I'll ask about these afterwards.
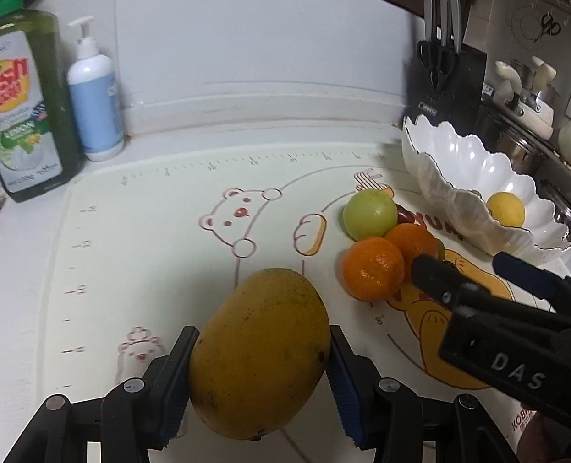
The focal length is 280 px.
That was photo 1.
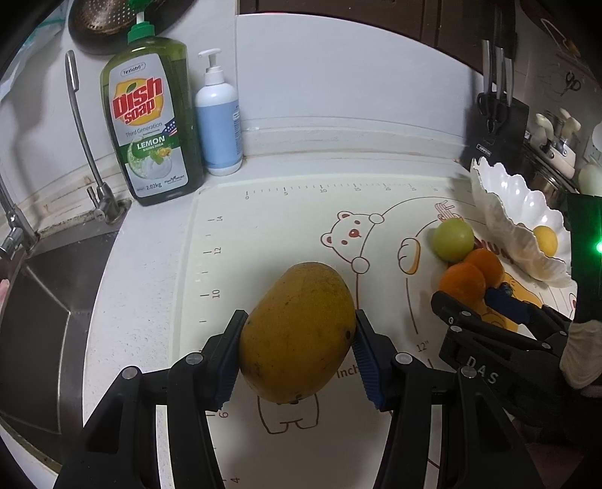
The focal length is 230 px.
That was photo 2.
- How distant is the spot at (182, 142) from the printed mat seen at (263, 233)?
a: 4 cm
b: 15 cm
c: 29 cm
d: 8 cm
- b
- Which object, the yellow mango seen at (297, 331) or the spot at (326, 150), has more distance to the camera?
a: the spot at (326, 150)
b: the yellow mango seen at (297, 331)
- a
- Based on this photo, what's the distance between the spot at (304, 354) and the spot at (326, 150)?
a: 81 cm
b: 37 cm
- b
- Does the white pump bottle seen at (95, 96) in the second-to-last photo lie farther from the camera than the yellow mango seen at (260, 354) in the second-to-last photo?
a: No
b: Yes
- b
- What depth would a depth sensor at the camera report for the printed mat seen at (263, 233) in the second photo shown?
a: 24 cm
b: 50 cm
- a
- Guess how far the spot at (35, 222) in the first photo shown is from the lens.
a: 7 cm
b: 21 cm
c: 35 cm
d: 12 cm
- b
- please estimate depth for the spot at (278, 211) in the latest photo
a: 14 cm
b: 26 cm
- b
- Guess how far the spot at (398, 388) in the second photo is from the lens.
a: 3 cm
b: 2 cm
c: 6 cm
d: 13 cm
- c
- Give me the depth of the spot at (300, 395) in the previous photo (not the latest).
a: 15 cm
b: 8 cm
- b
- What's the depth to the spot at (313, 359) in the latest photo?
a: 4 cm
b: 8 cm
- b
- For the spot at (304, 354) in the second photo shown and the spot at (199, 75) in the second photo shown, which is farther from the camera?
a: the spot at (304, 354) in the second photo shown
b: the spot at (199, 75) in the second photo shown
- b
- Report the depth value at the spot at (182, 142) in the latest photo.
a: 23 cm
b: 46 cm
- a
